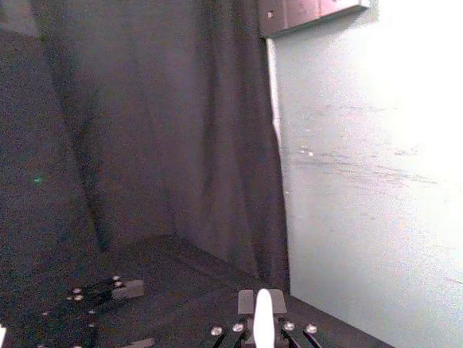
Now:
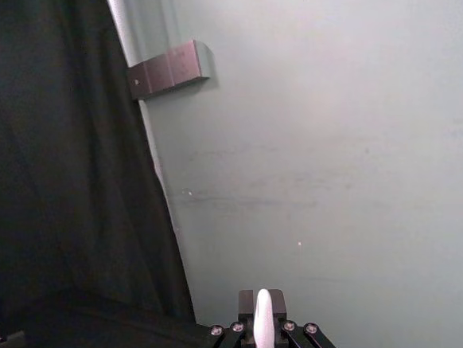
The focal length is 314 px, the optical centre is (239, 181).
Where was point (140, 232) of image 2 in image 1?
[247, 188]
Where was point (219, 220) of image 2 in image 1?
[343, 189]
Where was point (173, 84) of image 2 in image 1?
[317, 16]
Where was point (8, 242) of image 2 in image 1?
[123, 177]
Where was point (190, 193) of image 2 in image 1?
[311, 154]
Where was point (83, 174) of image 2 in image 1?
[198, 117]
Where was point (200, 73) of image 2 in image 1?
[358, 1]
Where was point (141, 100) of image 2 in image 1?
[269, 39]
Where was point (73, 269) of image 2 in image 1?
[177, 215]
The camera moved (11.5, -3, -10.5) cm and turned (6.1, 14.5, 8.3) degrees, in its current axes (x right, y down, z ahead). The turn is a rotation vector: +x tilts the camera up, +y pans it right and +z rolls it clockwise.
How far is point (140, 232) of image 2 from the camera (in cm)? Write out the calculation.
Match in image 1: (247, 188)
Lens distortion: small
With the camera's turn undone = (247, 188) rotated by (-6.1, -14.5, -8.3) degrees = (170, 227)
Shift in x = 170 - 140 = 30 px
Pixels from centre = 170 - 239 = -69 px
Depth = (focal length * move right - pixels from centre * move ahead) / shift = (314 * 11.5 - (-69) * (-10.5)) / 30 = (3611 - 724.5) / 30 = 2886.5 / 30 = 96.2 cm
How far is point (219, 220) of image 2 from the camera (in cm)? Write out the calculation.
Match in image 1: (343, 189)
Lens distortion: small
With the camera's turn undone = (343, 189) rotated by (-6.1, -14.5, -8.3) degrees = (263, 213)
Shift in x = 263 - 219 = 44 px
Pixels from centre = 263 - 239 = 24 px
Depth = (focal length * move right - pixels from centre * move ahead) / shift = (314 * 11.5 - 24 * (-10.5)) / 44 = (3611 - (-252)) / 44 = 3863 / 44 = 87.8 cm
